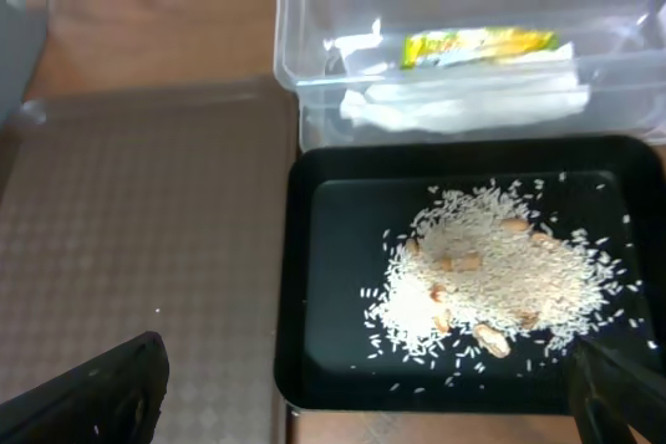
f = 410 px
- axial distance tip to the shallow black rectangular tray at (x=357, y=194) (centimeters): 24.6
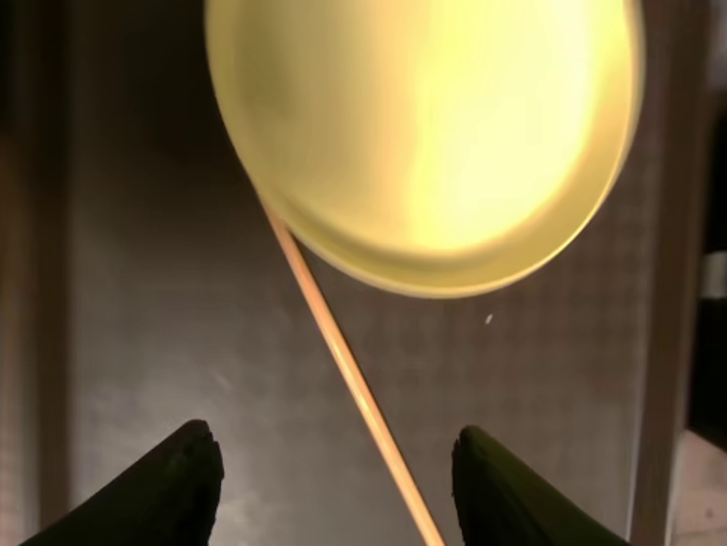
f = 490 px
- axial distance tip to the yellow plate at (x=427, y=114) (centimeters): 14.9
